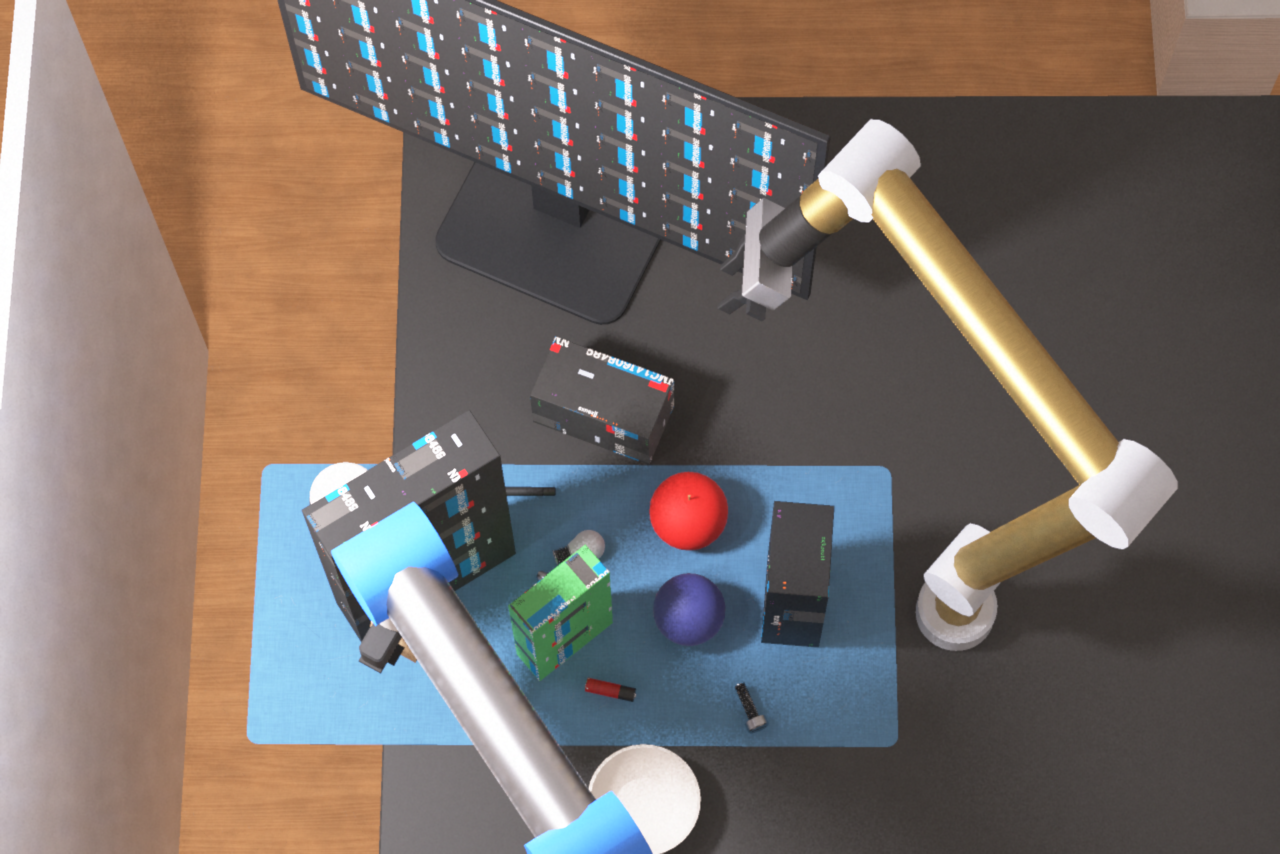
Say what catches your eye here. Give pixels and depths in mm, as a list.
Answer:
- box [445, 493]: 2552 mm

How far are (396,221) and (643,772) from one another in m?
1.272

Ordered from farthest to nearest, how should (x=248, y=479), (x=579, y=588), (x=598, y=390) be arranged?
1. (x=248, y=479)
2. (x=598, y=390)
3. (x=579, y=588)

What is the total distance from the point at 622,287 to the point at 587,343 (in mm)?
71

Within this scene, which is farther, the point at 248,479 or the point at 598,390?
the point at 248,479

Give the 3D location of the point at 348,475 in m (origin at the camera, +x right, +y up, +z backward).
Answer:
(-0.291, -0.048, -2.758)

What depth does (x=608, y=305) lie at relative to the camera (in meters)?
2.914

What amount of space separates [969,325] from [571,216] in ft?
2.365

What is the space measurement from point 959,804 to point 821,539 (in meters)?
0.313

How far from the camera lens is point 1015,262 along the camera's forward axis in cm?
293.9

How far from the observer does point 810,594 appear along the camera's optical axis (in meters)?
2.628

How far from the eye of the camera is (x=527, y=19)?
8.319 ft

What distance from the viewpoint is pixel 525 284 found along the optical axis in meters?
2.923

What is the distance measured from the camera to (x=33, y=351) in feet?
8.806

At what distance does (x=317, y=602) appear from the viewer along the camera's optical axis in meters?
2.811

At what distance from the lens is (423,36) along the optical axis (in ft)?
8.738

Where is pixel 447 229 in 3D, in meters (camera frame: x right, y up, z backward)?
(-0.205, 0.211, -2.946)
